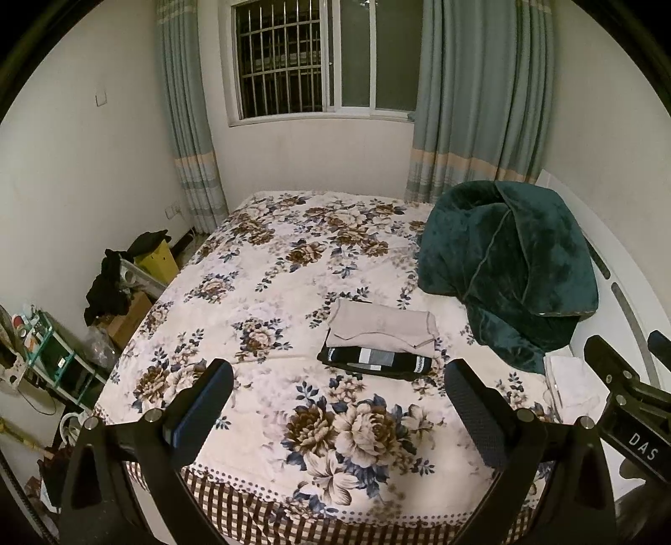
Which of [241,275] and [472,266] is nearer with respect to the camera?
[472,266]

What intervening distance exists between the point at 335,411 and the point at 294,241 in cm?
78.9

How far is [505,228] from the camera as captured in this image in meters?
0.833

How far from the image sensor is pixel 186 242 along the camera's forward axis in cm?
202.8

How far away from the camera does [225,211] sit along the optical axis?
2013mm

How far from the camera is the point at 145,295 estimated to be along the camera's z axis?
1304 mm

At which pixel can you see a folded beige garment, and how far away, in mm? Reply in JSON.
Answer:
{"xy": [380, 326], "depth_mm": 719}

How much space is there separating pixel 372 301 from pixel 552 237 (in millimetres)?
748

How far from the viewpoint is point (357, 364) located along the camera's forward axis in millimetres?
687

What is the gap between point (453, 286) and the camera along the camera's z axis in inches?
34.12

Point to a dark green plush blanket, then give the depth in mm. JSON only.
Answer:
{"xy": [503, 264], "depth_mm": 811}

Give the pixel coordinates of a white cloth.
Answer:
[566, 377]

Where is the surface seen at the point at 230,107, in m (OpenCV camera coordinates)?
(-0.805, -1.327, 1.489)

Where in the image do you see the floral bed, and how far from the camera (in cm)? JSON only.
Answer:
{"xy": [268, 268], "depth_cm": 105.4}

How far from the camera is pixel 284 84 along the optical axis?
4.702 feet

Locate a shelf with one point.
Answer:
(54, 356)

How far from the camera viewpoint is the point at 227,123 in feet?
5.035

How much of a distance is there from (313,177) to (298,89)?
0.704 metres

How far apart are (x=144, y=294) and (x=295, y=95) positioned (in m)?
1.713

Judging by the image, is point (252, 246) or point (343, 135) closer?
point (252, 246)

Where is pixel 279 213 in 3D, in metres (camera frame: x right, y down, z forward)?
(-0.326, -0.391, 1.377)

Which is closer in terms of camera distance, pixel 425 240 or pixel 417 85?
pixel 425 240
